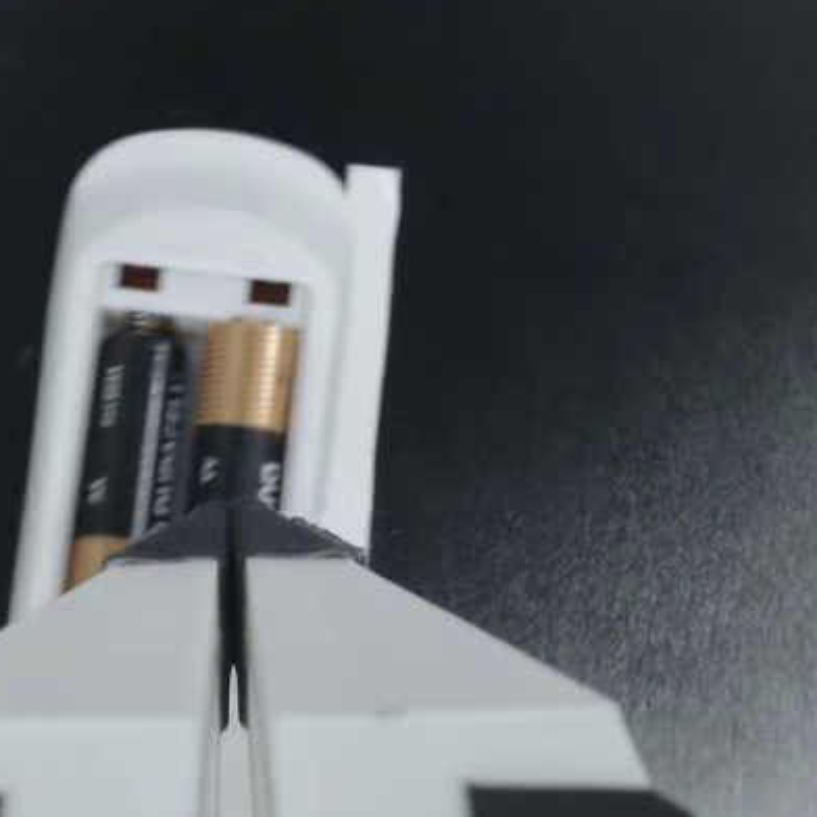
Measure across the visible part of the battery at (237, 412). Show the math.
Physical span ≈ 1.3 cm
Edges: (196, 408), (287, 418)
Span in the image = √((287 - 196)² + (418 - 408)²) = 92 px
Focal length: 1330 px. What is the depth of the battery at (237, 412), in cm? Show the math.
Depth = focal length · physical span / span in the image = 1330 · 1.3 / 92 = 18.8 cm
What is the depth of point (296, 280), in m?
0.202
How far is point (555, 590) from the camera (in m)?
0.217
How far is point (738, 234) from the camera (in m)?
0.232
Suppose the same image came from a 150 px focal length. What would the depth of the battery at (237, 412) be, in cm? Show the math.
Depth = focal length · physical span / span in the image = 150 · 1.3 / 92 = 2.1 cm
